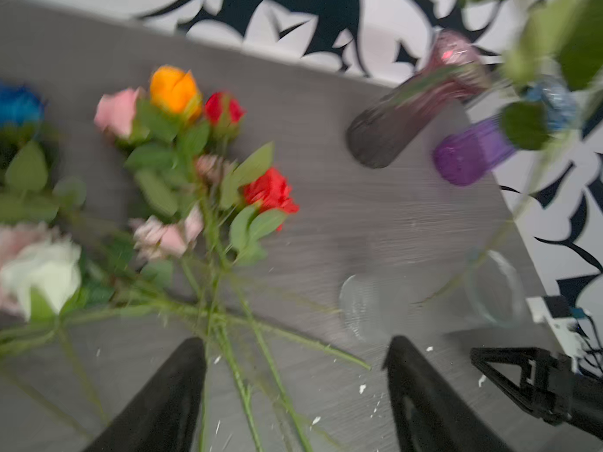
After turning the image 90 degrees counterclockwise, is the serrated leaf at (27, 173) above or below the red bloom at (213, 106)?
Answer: Below
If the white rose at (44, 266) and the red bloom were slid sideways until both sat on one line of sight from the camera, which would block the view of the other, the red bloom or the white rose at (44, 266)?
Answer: The white rose
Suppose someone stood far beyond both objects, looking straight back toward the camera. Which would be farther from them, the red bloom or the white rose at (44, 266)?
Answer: The white rose
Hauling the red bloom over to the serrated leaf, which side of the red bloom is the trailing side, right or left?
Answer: Right
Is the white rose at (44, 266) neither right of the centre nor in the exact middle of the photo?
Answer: Yes
